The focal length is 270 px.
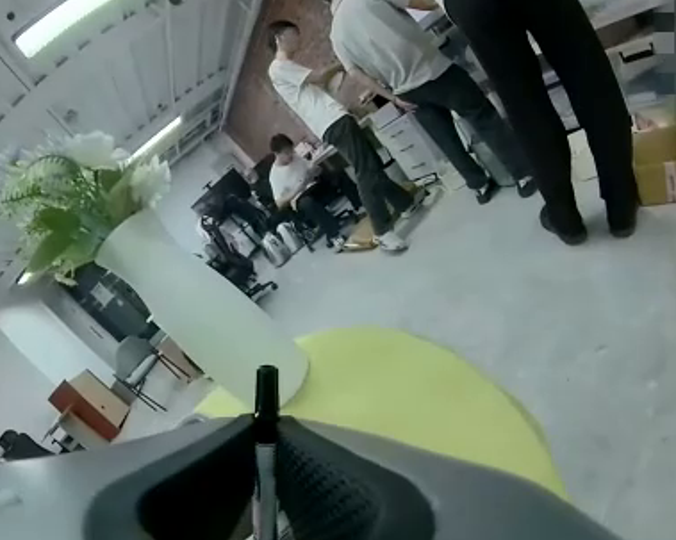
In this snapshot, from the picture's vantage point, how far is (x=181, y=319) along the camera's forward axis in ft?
0.69

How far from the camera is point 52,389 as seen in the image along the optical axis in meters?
1.92

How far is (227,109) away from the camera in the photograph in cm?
425.7

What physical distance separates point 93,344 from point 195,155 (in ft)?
12.65

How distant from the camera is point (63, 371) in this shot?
2.23 m

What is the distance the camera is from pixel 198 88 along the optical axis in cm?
344.9

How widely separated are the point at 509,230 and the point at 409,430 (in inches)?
54.76

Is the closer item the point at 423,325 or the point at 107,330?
the point at 423,325

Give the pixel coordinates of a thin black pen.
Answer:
[263,462]

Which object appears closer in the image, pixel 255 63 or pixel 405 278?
pixel 405 278

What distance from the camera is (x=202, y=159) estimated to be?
4365 millimetres

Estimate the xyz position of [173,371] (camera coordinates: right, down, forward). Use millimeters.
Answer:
(-1818, 1160, 2524)

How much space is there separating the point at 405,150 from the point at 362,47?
1200 millimetres

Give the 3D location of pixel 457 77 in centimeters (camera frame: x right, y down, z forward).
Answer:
(62.4, -93.4, 119.0)

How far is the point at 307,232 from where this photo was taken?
3.19 m

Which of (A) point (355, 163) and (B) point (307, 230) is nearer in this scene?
(A) point (355, 163)

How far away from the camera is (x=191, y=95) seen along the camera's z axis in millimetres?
3402

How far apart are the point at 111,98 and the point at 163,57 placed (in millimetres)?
767
